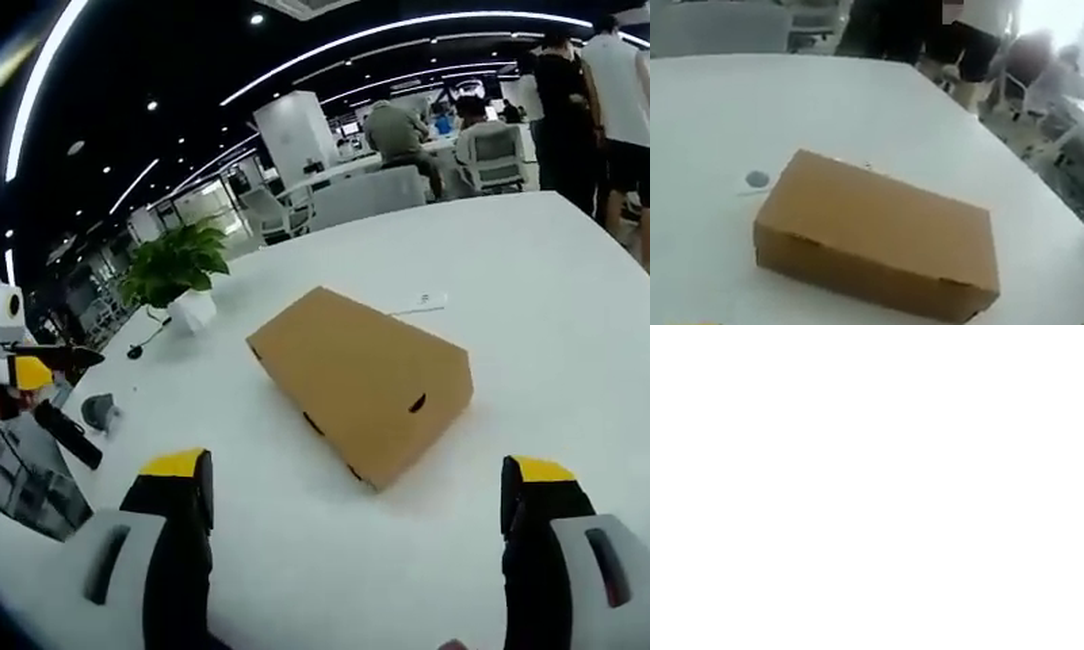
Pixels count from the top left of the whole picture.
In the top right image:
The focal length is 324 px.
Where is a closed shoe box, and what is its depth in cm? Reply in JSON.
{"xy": [876, 234], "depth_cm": 37.6}
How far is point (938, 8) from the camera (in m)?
2.080
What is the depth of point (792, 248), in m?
0.351
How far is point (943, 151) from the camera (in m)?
0.759
